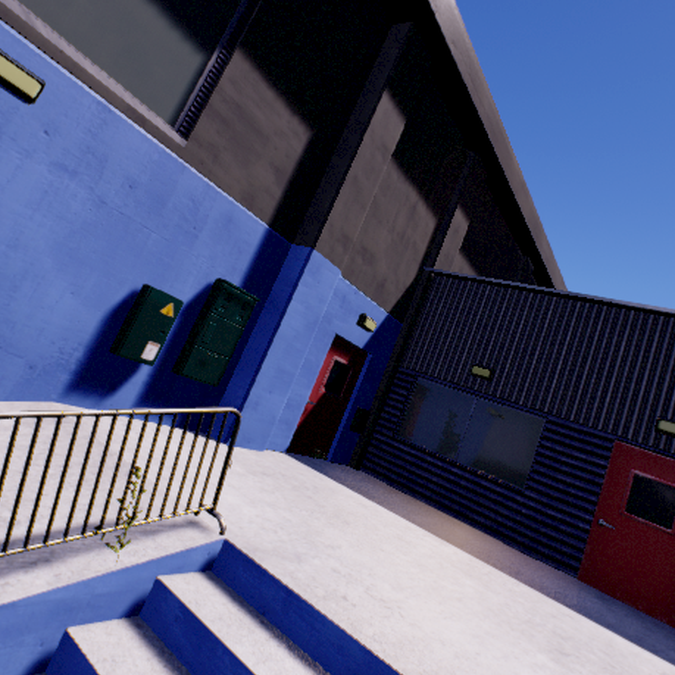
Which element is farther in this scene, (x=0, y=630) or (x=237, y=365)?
(x=237, y=365)

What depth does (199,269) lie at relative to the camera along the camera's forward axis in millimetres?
7173

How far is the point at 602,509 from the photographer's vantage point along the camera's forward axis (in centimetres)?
819

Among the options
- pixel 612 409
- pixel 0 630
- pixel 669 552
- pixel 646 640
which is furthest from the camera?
pixel 612 409

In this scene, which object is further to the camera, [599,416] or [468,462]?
[468,462]

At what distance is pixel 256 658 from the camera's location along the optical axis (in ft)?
9.85

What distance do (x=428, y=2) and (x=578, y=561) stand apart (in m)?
10.3

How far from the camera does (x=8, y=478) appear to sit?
408 cm

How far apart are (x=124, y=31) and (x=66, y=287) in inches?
125

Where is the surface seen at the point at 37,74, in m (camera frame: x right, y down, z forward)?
(-3.18, -2.83, 5.13)

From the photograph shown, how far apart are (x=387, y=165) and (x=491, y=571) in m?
7.43

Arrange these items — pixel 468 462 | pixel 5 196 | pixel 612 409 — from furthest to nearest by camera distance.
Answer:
1. pixel 468 462
2. pixel 612 409
3. pixel 5 196

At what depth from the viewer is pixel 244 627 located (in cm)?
329

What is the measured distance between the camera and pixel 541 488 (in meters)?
8.75

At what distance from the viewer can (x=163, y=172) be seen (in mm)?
6399

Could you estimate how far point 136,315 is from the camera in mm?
6438

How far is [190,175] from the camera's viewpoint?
668 centimetres

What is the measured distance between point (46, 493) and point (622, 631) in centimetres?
658

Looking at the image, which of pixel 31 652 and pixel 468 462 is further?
pixel 468 462

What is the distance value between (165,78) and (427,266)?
7.14 m

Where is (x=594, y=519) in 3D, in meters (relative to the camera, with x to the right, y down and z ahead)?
(4.58, 3.21, 8.21)

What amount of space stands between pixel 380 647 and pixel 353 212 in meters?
7.08

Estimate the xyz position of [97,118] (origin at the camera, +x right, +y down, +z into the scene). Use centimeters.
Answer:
(-281, -261, 565)
